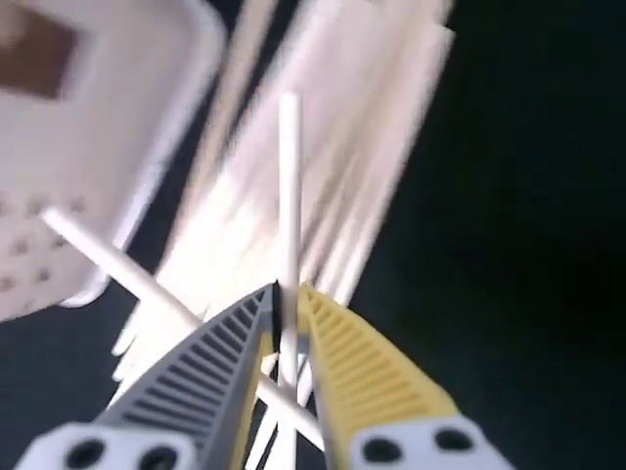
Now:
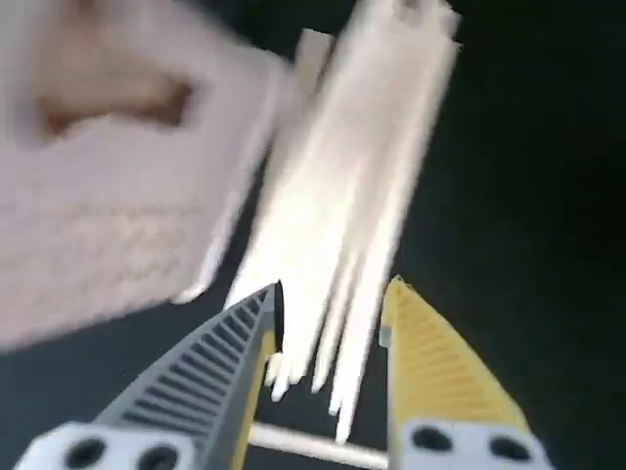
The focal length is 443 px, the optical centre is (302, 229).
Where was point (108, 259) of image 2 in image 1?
out of view
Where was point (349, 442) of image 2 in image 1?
out of view
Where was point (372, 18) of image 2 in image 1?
out of view
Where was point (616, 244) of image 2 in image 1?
[603, 335]
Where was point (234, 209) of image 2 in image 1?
[147, 197]
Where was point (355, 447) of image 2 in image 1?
out of view
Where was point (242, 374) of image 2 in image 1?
on the gripper
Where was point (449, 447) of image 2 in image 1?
on the gripper
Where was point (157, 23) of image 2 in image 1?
out of view
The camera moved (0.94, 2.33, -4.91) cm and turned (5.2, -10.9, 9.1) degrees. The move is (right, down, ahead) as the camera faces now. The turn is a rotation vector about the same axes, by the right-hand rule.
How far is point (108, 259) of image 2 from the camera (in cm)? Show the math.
Same point in image 1: out of view, so can't triangulate
Depth by eye ≈ 18.8 cm
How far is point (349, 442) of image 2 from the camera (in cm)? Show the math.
Same point in image 1: out of view, so can't triangulate
Depth by eye ≈ 22.0 cm
